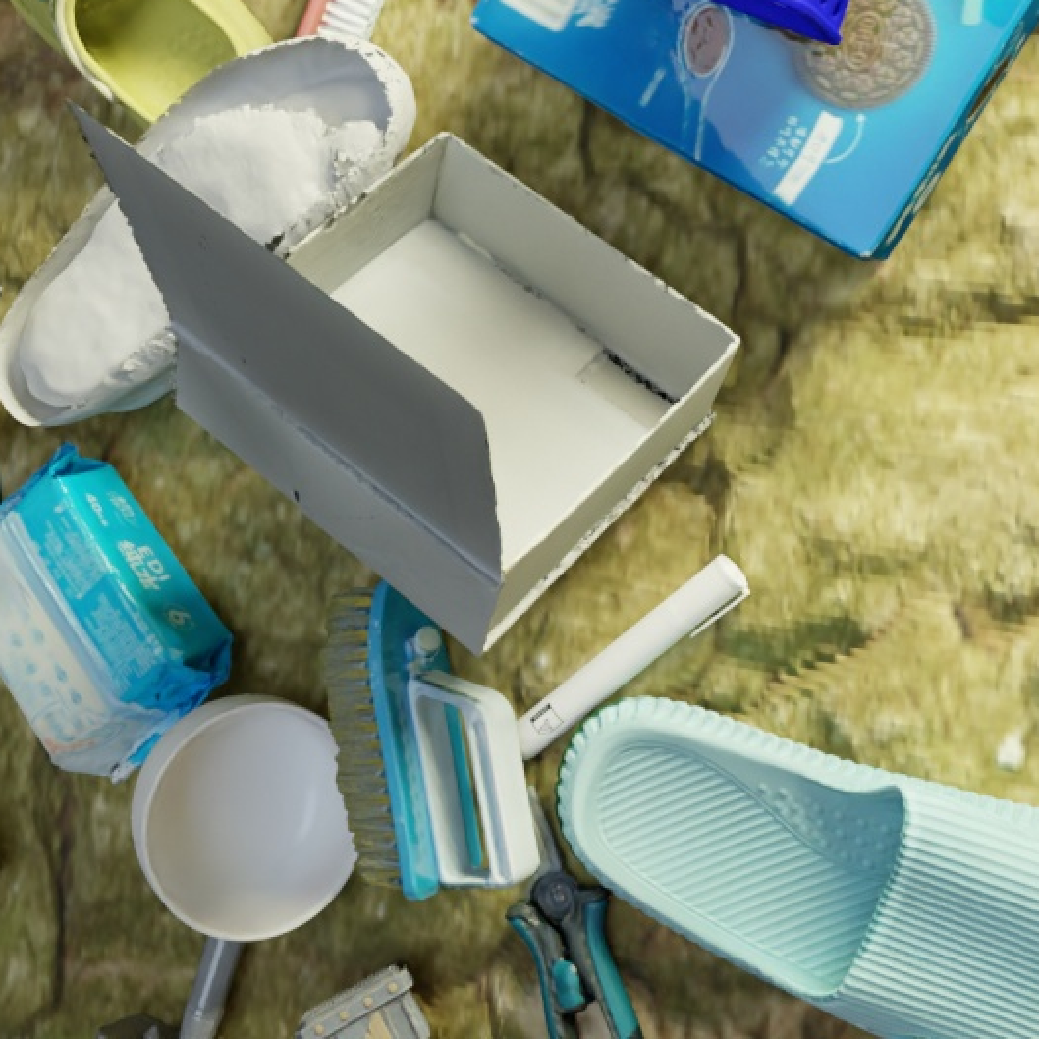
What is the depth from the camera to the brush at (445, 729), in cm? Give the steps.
Opposite edges: (389, 583), (449, 886)
Real size across the line of sight ~ 13.5 cm
Size in pixels = sqrt((449 - 389)**2 + (886 - 583)**2) = 309 px
Focal length ~ 1800 px
Distance = focal length * real size / size in pixels = 1800 * 13.5 / 309 = 78.6 cm
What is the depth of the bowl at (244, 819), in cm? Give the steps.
Opposite edges: (242, 696), (242, 943)
Real size across the line of sight ~ 11.1 cm
Size in pixels = 943 - 696 = 247 px
Distance = focal length * real size / size in pixels = 1800 * 11.1 / 247 = 80.9 cm
